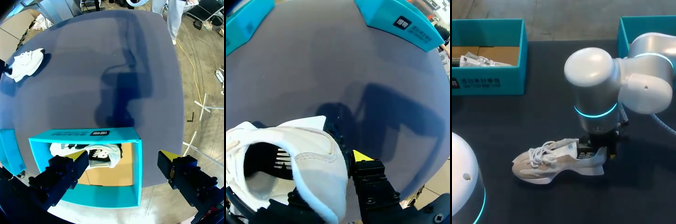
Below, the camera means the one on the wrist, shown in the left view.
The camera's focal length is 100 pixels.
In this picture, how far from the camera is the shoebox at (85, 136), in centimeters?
From where the picture was taken, the shoebox at (85, 136) is about 27.7 cm away.
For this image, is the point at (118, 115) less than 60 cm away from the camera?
yes
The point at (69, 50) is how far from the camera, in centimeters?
The camera is separated from the point at (69, 50) by 36.0 cm.
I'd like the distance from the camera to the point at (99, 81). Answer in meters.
The point at (99, 81) lies at roughly 0.358 m from the camera.
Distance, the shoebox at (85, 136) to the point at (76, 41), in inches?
Measured point to point, the shoebox at (85, 136) and the point at (76, 41) are 16.4 in apart.
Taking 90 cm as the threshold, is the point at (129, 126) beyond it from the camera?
no
